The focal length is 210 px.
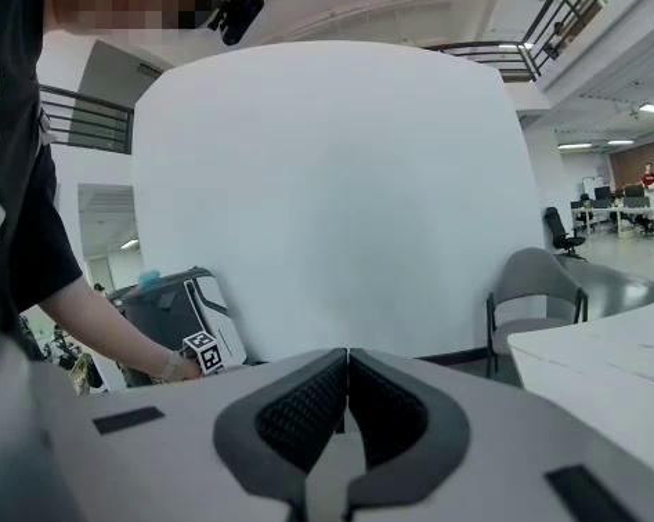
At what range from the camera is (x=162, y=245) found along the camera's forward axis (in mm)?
1947

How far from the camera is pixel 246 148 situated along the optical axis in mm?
1456

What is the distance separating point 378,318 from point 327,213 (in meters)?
0.786

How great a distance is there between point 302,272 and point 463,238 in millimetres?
1097

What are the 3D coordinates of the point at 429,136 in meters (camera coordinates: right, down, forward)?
(0.617, -0.774, 1.062)

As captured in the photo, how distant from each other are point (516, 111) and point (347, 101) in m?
2.736

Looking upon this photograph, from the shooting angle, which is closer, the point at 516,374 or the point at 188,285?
the point at 516,374

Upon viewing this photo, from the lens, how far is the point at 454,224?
3.650 ft

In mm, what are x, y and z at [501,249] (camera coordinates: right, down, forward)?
(1081, -63, 1039)

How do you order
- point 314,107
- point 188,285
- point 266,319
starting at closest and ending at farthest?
point 314,107
point 188,285
point 266,319

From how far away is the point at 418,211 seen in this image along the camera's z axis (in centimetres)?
116.9

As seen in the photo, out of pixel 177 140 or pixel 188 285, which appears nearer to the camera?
pixel 188 285

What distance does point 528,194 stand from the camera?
919 millimetres

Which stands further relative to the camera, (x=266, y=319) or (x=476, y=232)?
(x=266, y=319)

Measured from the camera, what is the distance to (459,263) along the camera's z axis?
3.739 ft

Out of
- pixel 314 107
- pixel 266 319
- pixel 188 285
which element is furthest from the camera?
pixel 266 319

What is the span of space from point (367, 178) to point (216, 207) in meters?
1.242

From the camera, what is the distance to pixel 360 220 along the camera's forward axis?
1.288 metres

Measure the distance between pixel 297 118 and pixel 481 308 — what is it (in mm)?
1822

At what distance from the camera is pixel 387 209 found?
1223 mm

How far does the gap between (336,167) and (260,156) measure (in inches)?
23.80

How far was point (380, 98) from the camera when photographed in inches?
43.54

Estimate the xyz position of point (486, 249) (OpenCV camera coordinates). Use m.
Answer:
(0.979, -0.064, 1.072)
